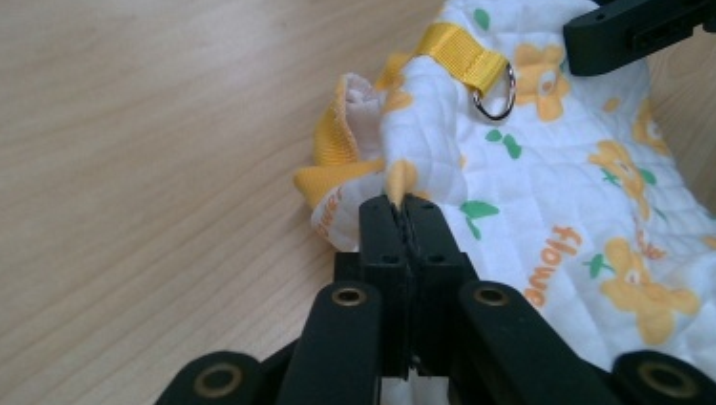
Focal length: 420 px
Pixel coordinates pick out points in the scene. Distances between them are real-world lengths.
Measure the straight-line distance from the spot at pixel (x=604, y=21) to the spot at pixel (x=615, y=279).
I get 8.8 centimetres.
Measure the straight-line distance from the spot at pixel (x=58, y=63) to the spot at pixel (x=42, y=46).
I get 1.9 centimetres.
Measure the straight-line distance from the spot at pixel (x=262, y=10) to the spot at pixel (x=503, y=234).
I get 25.2 centimetres.
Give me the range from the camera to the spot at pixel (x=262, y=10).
Approximately 28.7 centimetres.
